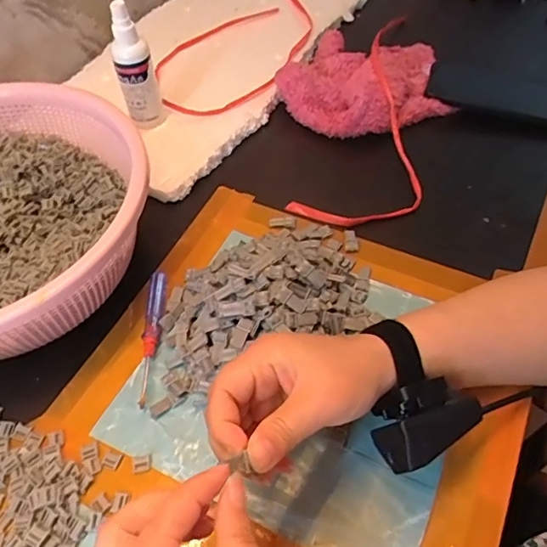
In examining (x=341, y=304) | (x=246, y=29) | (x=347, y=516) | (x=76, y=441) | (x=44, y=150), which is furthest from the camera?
(x=246, y=29)

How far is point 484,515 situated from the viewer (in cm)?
34.3

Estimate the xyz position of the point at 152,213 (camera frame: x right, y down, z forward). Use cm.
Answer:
(-12.5, -6.2, 53.2)

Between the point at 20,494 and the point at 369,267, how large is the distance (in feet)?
1.071

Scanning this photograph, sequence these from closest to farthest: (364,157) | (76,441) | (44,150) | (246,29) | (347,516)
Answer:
(347,516)
(76,441)
(44,150)
(364,157)
(246,29)

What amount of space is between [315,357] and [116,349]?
196mm

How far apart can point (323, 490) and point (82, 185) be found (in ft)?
1.124

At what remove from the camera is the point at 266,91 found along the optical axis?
22.78 inches

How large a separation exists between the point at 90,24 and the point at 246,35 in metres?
0.188

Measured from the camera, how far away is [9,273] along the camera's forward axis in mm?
422

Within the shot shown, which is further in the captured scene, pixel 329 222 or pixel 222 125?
pixel 222 125

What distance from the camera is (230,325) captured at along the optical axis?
410 mm

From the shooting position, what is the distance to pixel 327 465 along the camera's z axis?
1.201 ft

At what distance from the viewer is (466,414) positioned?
0.326 metres

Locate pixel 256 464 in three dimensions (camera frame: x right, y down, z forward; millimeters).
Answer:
(-9, 99, 265)

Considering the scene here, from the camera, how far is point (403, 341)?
0.335 meters

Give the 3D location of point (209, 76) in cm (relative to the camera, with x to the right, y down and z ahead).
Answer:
(-7.7, -23.6, 61.3)

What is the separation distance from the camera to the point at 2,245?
457 mm

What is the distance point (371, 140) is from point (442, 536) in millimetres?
377

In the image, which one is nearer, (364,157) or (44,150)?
(44,150)

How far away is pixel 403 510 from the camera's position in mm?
347

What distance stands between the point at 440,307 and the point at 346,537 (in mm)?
166

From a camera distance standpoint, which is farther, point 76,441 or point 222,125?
point 222,125
